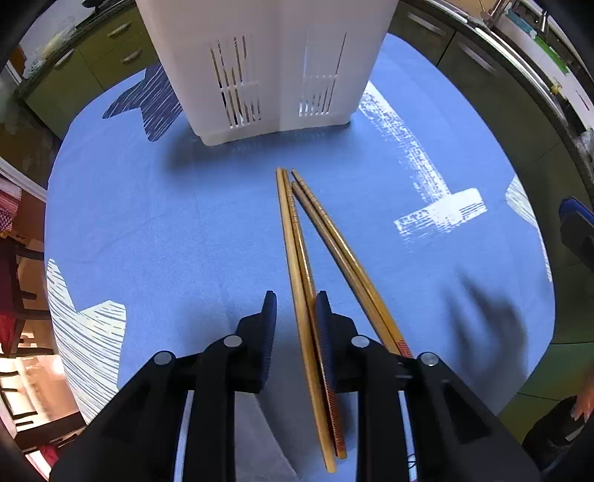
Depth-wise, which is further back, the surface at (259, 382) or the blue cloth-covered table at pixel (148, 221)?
The blue cloth-covered table at pixel (148, 221)
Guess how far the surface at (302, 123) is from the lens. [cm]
17.0 cm
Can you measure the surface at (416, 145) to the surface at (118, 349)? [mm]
319 mm
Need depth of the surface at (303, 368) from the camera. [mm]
133 mm
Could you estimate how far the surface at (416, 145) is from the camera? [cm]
18.4 cm
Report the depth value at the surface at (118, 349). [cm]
12.7 cm
